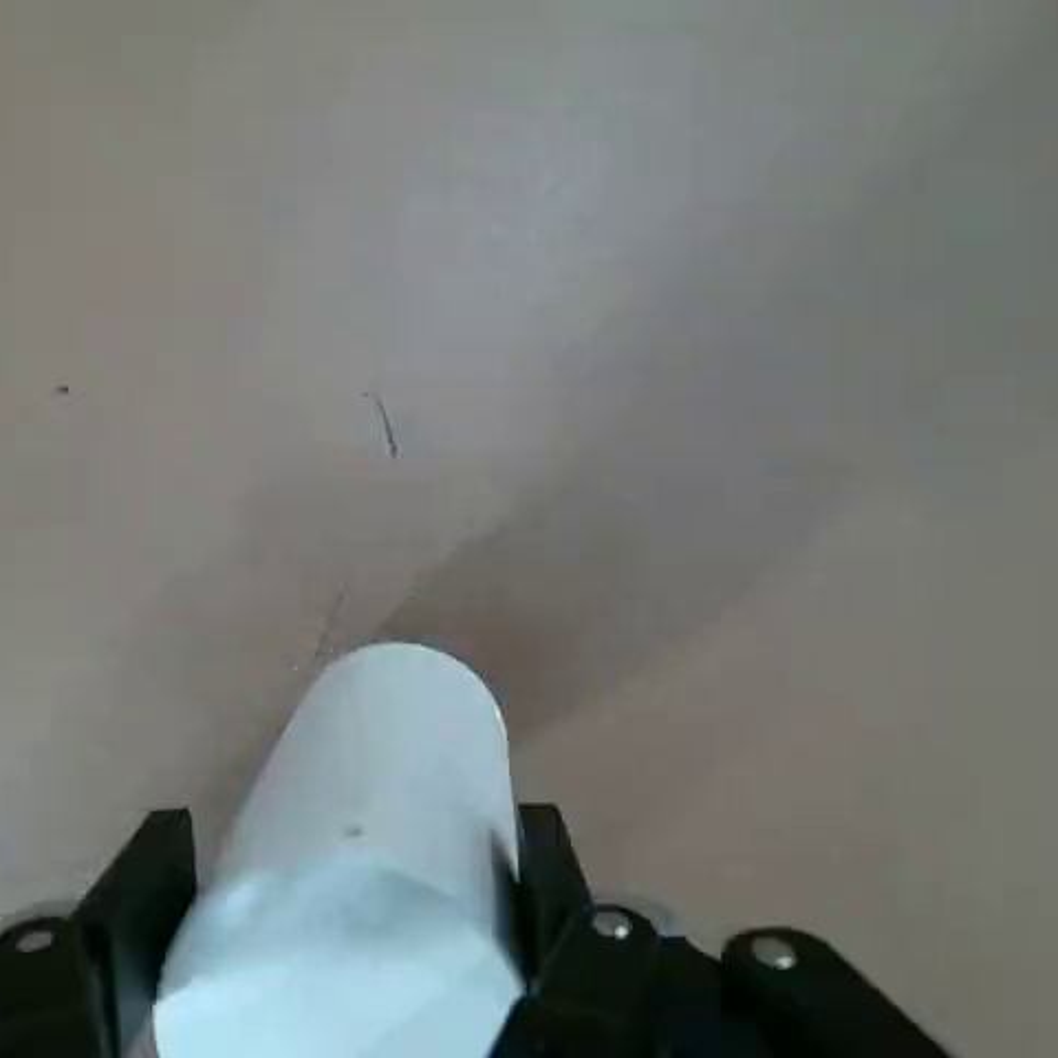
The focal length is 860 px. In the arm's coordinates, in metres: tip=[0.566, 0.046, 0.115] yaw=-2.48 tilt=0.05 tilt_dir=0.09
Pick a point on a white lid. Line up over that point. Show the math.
White lid: pixel (358, 862)
Going straight down, the gripper lands at: (359, 831)
Gap right in the image ≈ 0.004 m
Gap up in the image ≈ 0.013 m, after correcting for the viewing angle (in raw pixels, the point is below the landing spot)
Image right, in the arm's axes = (cos(yaw), sin(yaw)) = (cos(-2.48), sin(-2.48)) = (-0.789, -0.614)
Image up, in the arm's axes = (-sin(yaw), cos(yaw)) = (0.614, -0.789)
Move = gap right * image right + gap up * image up = 0.004 * (-0.789, -0.614) + 0.013 * (0.614, -0.789) = (0.005, -0.013) m
Target = tip + move = (0.566, 0.046) + (0.005, -0.013) = (0.571, 0.033) m
Length of the move = sqrt(0.005^2 + (-0.013)^2) = 0.014 m
Already lined up (within 0.02 m)? 0.014 < 0.02, so yes
